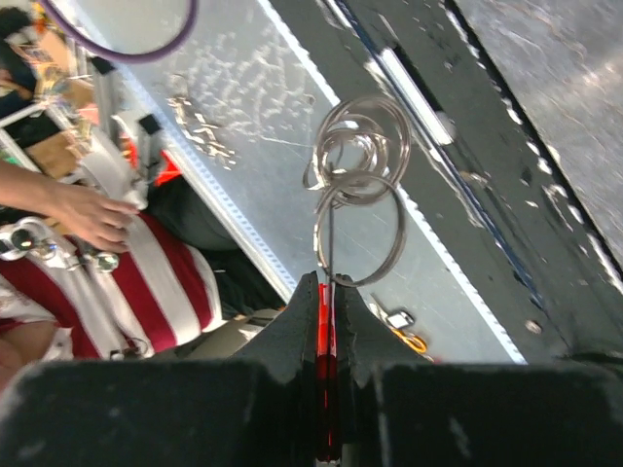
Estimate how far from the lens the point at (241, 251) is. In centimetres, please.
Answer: 97.2 centimetres from the camera.
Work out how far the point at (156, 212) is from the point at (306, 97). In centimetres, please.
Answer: roughly 66.1 centimetres
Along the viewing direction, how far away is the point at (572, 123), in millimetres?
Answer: I'd say 201 millimetres.
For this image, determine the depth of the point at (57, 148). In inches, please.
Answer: Roughly 123.9 inches from the viewpoint.
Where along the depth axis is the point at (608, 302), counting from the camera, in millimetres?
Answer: It's roughly 250 millimetres from the lens.
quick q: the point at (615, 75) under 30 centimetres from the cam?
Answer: yep
